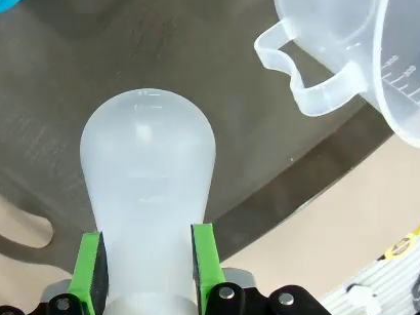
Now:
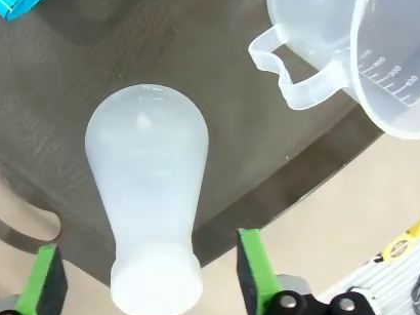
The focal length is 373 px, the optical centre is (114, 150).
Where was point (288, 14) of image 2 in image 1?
[297, 9]
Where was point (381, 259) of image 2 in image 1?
[383, 257]
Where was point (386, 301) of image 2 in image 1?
[387, 297]
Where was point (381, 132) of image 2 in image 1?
[391, 133]
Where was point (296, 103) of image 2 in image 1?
[309, 109]
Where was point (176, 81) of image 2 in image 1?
[175, 79]
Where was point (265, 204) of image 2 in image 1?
[269, 208]
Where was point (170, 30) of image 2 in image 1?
[169, 24]
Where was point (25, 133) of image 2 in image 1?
[14, 136]
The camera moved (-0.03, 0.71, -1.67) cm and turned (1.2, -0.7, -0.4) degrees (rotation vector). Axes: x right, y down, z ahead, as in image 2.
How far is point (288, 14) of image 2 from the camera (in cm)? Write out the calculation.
Match in image 1: (297, 9)
Lens distortion: too large to triangulate
Depth by eye ≈ 18.0 cm
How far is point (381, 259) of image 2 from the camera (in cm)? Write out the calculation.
Match in image 1: (383, 257)
Lens distortion: too large to triangulate
Depth by eye ≈ 47.6 cm
